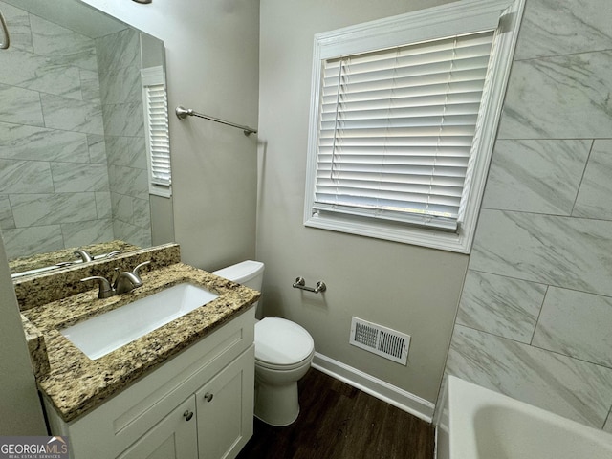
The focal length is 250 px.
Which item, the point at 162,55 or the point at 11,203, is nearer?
the point at 11,203

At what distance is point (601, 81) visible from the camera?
2.99ft

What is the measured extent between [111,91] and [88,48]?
0.14 meters

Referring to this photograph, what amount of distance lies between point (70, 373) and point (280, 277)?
4.28 ft

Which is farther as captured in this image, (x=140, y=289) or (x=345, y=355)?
(x=345, y=355)

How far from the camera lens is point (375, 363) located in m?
1.60

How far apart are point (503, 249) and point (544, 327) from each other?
0.39m

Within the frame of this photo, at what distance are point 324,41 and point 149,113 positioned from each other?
3.31 ft

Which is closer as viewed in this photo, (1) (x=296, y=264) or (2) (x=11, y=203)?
(2) (x=11, y=203)

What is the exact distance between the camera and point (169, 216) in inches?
51.1

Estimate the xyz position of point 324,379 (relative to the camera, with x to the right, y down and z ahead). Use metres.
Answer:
(0.13, 1.06, 1.74)

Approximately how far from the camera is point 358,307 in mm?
1586

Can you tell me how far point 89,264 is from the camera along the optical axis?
3.33 ft

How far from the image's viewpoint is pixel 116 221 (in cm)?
109

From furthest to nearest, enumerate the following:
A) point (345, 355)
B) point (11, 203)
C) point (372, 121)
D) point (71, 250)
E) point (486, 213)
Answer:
point (345, 355) → point (372, 121) → point (486, 213) → point (71, 250) → point (11, 203)

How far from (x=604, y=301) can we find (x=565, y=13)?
1.14 metres

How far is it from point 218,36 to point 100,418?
1.69m

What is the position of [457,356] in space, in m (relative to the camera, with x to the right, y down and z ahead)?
(0.81, 0.68, 1.33)

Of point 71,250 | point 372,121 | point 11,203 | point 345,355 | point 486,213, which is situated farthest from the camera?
point 345,355

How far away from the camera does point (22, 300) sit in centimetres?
85

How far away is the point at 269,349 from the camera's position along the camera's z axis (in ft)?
4.41

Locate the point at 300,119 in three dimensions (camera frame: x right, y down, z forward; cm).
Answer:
(-3, -70, 156)

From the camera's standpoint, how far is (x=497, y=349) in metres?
1.24
